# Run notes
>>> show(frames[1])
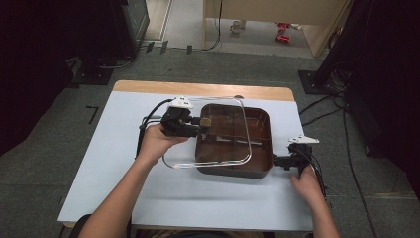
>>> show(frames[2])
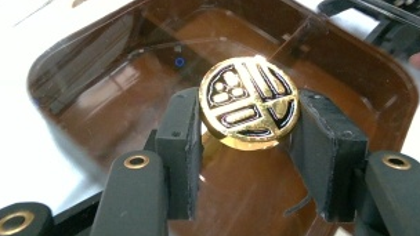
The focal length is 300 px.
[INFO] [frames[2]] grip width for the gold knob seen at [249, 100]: 3.2 centimeters.
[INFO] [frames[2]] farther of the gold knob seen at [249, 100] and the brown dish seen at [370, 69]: The brown dish.
